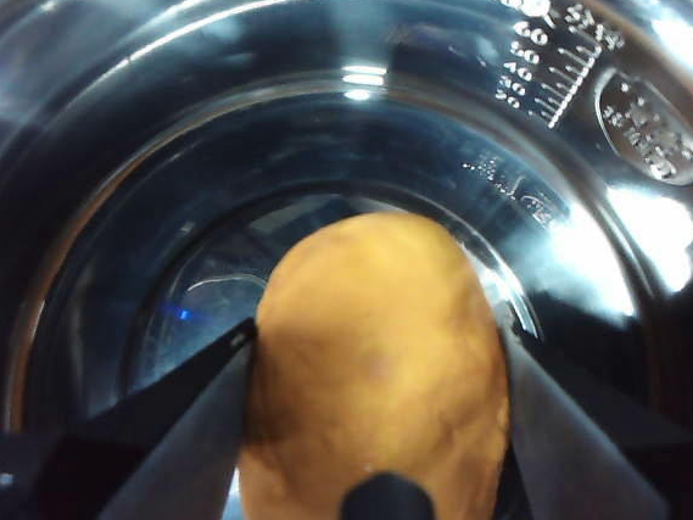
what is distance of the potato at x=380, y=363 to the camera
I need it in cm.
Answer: Looks like 10.1 cm.
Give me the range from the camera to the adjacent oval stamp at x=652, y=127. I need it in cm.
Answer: Maybe 11.2 cm.
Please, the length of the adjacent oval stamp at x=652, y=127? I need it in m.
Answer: I make the adjacent oval stamp at x=652, y=127 about 0.027 m.
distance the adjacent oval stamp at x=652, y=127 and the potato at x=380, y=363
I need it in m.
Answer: I get 0.072 m.
